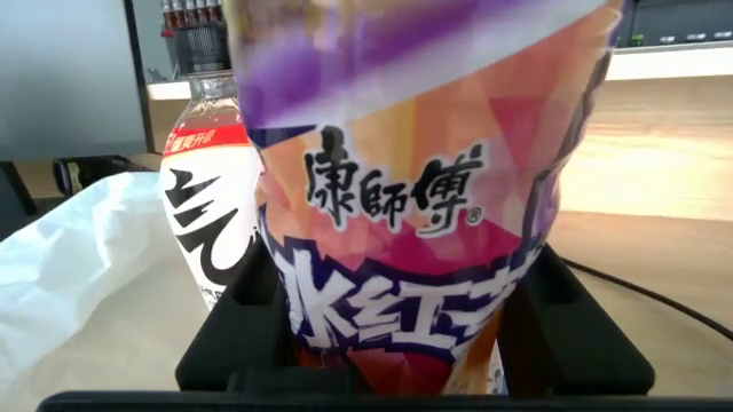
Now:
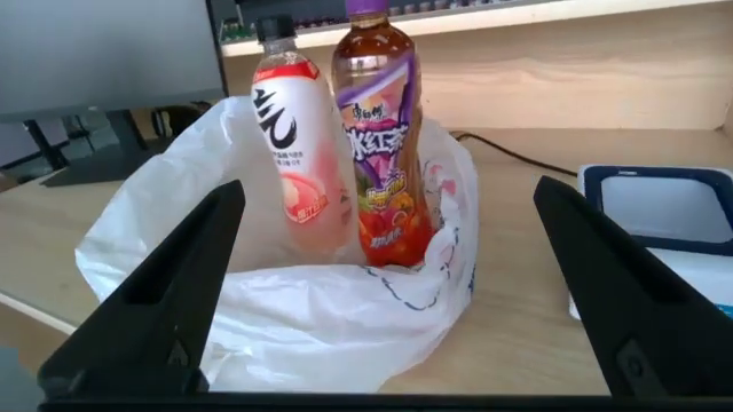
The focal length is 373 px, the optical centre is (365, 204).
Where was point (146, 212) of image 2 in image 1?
out of view
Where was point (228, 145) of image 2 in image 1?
[103, 269]
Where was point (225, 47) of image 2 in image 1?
[153, 87]
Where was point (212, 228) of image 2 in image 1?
on the gripper
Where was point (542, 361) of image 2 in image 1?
out of view
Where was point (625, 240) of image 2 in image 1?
on the gripper
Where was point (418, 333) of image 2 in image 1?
out of view
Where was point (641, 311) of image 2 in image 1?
on the gripper
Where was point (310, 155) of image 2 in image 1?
hidden
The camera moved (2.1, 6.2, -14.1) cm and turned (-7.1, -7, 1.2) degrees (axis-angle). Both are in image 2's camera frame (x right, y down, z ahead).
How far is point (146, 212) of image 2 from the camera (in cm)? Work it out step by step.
Same point in image 1: out of view, so can't triangulate
Estimated depth ~ 27.6 cm
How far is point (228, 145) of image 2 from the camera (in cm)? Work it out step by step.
Same point in image 1: (103, 269)
Lens distortion: small
Corrected for the turn = (103, 269) rotated by (7.1, 7, -1.2) degrees = (170, 224)
Disparity in y = 224 - 145 = 79 px
Pixels from centre = 224 - 204 = 20 px
Depth = (focal length * move down - pixels from centre * move ahead) / disparity = (373 * 6.2 - 20 * (-14.1)) / 79 = (2312.6 - (-282)) / 79 = 2594.6 / 79 = 32.8 cm
